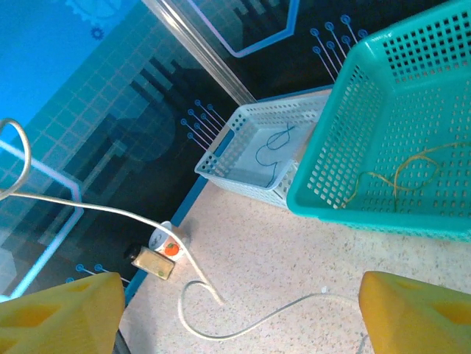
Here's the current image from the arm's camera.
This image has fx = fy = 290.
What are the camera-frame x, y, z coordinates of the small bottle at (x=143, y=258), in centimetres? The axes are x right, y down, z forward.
(-19.8, 16.6, 60.9)
